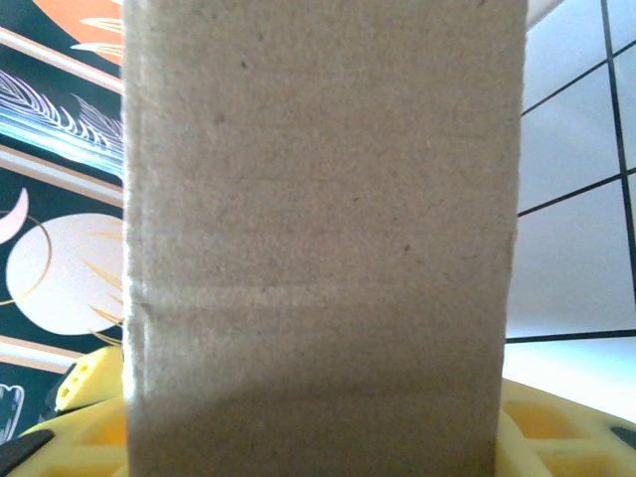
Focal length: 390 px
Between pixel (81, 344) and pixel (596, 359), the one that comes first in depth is pixel (596, 359).
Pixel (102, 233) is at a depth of 33 in.
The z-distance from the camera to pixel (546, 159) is 12 in.
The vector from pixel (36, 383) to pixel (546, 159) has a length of 34 in.
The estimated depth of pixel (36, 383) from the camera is 28 in.
